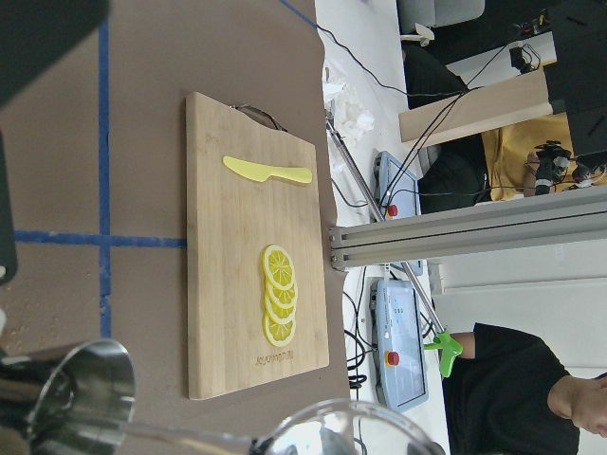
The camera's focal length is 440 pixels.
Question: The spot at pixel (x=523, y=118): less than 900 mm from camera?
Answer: No.

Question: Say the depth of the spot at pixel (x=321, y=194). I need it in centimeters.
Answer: 69.1

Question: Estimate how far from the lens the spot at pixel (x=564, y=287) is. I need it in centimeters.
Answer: 217.9

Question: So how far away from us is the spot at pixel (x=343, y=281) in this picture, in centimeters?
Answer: 70.0

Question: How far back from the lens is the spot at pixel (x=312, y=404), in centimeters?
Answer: 60.2

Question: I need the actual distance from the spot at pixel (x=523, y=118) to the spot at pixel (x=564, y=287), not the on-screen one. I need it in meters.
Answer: 1.344

